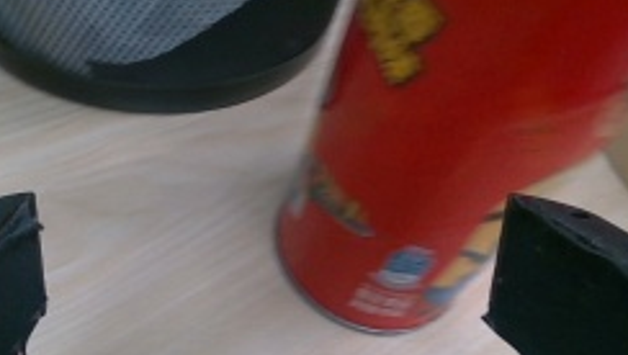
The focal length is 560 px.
[request] Compute the depth of point <232, 240> in camera coordinates. Use m.
[reply] ~0.200 m.
[request] Compute the depth of point <323, 163> in camera coordinates. Use m.
[reply] ~0.157 m.
[request] Compute the depth of point <220, 137> in camera coordinates. Use m.
[reply] ~0.229 m.
